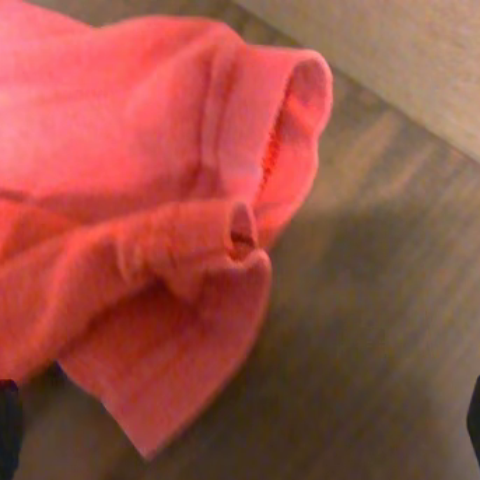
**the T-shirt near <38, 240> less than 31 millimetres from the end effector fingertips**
nope

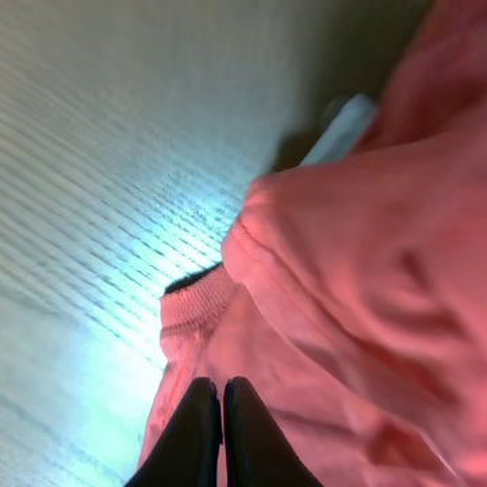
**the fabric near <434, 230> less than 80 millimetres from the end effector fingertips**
nope

